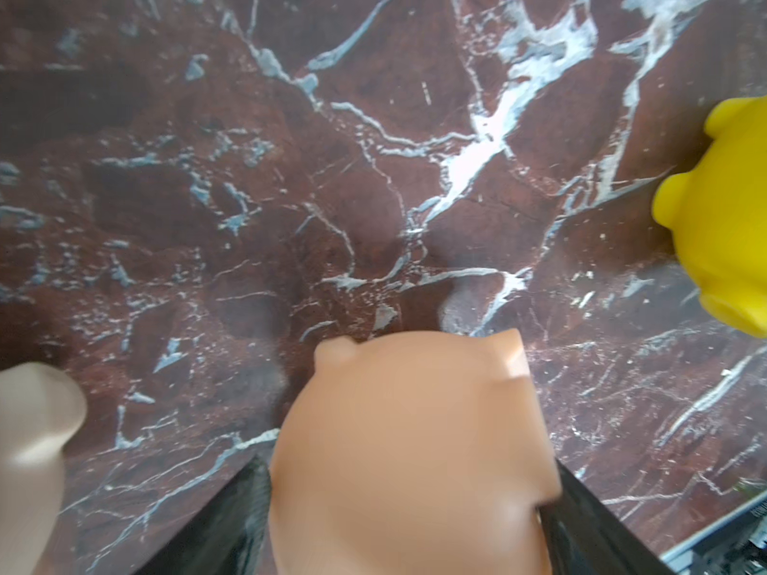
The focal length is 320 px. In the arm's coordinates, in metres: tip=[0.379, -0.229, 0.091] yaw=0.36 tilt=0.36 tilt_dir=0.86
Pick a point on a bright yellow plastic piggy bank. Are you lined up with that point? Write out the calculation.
Bright yellow plastic piggy bank: at (761, 214)
Spot straight below the gripper: (355, 351)
Offset right in the image ≈ 0.164 m
Offset up in the image ≈ 0.062 m
Image right, in the arm's axes = (cos(yaw), sin(yaw)) = (cos(0.36), sin(0.36)) = (0.936, 0.352)
Image up, in the arm's axes = (-sin(yaw), cos(yaw)) = (-0.352, 0.936)
Move = offset right × image right + offset up × image up = 0.164 × (0.936, 0.352) + 0.062 × (-0.352, 0.936) = (0.132, 0.116) m
Target = tip + move = (0.379, -0.229) + (0.132, 0.116) = (0.511, -0.113) m
Distance to move = √(0.132² + 0.116²) = 0.176 m
Lined up (within 0.02 m)? 0.176 ≥ 0.02, so no
